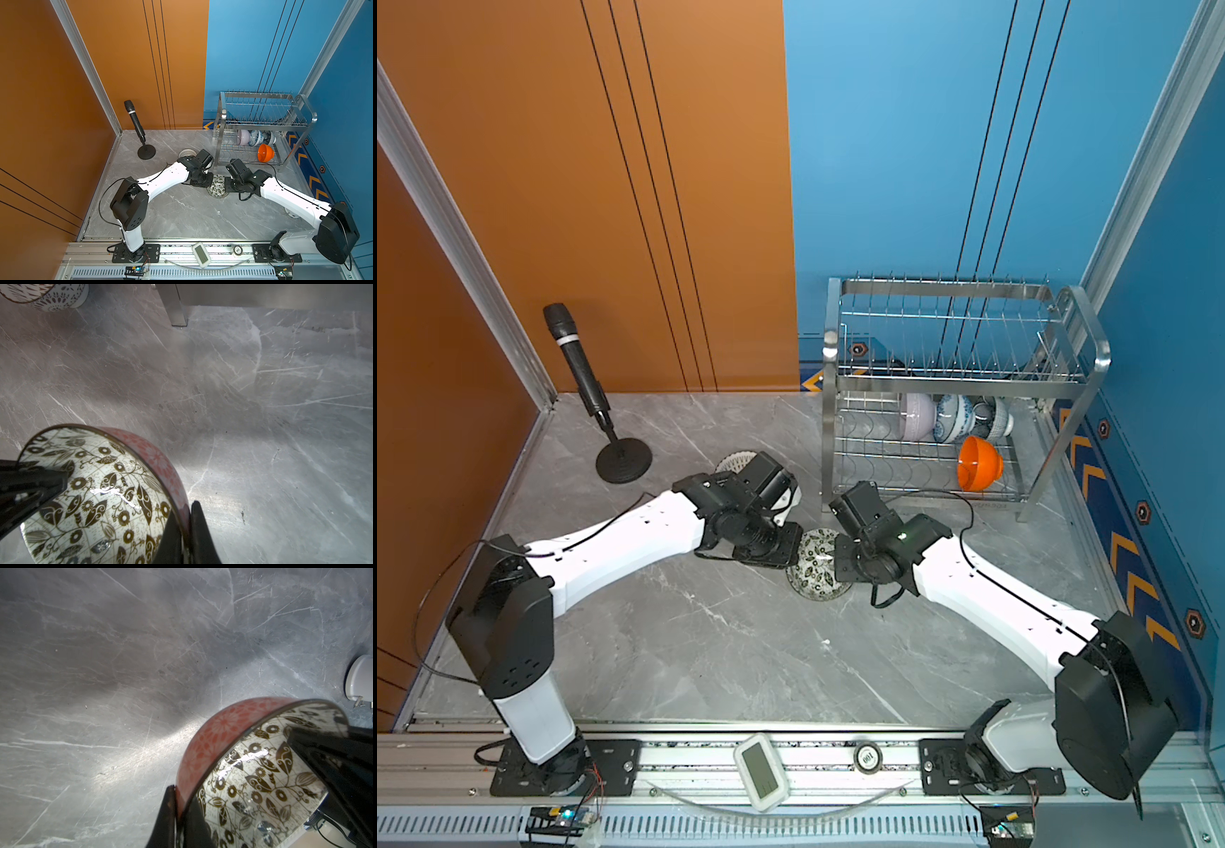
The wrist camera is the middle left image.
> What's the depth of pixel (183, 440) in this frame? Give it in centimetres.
~20.1cm
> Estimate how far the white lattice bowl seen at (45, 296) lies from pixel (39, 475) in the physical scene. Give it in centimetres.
~18.1cm
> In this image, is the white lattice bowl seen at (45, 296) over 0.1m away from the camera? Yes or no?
Yes
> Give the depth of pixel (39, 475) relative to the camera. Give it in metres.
~0.099m
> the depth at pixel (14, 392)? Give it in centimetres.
~24.9cm
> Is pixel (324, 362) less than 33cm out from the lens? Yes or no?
Yes
